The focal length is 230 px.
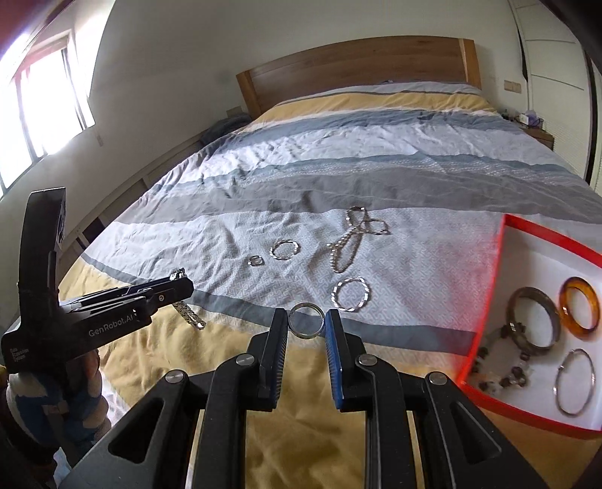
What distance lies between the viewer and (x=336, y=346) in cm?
8.6

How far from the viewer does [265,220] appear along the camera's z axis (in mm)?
381

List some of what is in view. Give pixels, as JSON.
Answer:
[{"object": "thin round silver metal ring", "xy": [306, 321]}]

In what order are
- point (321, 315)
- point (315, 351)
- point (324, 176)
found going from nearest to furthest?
point (315, 351), point (321, 315), point (324, 176)

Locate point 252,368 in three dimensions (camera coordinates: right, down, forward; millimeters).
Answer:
(-19, 38, 72)

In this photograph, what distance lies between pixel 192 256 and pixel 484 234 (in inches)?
17.34

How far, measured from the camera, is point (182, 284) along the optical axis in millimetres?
177

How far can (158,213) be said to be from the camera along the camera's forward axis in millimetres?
607

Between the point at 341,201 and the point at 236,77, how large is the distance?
1.89 metres

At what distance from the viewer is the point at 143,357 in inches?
8.86

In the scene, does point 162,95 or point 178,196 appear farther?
point 162,95

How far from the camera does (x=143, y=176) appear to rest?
1.32 m

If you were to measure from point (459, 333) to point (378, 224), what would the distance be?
180mm

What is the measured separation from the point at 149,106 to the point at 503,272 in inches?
81.94

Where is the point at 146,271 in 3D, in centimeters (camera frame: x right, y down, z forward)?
(-31.3, 2.9, 37.7)

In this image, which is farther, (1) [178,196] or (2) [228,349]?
(1) [178,196]

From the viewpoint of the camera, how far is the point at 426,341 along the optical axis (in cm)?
17.2

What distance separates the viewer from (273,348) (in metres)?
0.09
